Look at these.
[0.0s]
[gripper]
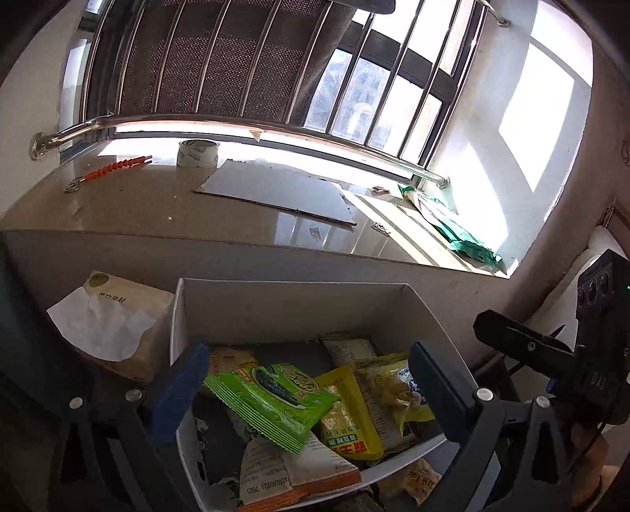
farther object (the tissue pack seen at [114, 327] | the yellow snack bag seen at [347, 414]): the yellow snack bag
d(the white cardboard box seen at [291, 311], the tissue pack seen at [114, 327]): 0.20 metres
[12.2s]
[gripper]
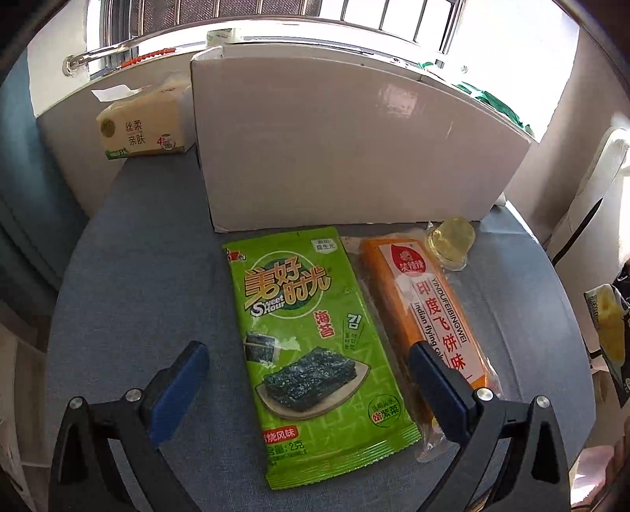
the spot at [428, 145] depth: 0.13 metres
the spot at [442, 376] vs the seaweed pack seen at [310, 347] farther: the seaweed pack seen at [310, 347]
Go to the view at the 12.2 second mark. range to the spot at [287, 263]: 0.14 metres
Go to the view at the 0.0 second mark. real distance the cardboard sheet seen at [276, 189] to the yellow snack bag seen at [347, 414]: 0.38 metres
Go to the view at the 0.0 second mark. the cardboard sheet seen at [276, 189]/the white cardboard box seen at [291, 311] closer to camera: the white cardboard box
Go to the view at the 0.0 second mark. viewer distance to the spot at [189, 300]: 0.23 metres
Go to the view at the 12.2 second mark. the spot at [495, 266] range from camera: 0.19 metres
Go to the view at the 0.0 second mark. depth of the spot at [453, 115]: 0.67 metres
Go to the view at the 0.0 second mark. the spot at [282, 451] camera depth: 0.14 metres
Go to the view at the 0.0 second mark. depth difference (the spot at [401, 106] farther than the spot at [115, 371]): 0.38 metres
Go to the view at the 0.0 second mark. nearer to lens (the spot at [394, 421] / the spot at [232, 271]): the spot at [394, 421]
